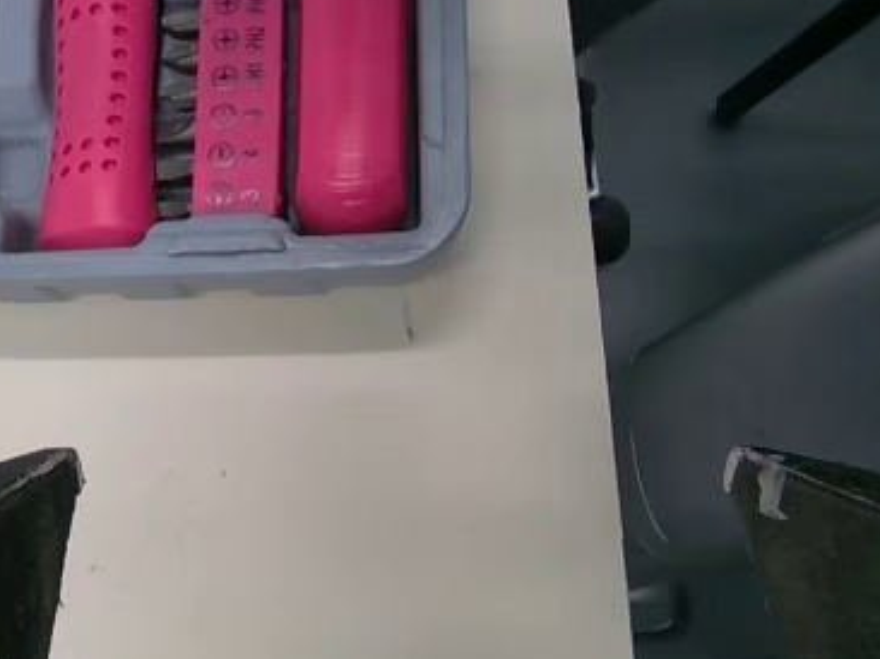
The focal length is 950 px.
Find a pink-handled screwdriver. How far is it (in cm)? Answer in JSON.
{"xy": [352, 186], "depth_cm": 16.9}
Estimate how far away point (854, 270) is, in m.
0.26
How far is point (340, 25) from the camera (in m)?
0.18
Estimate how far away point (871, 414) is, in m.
0.25
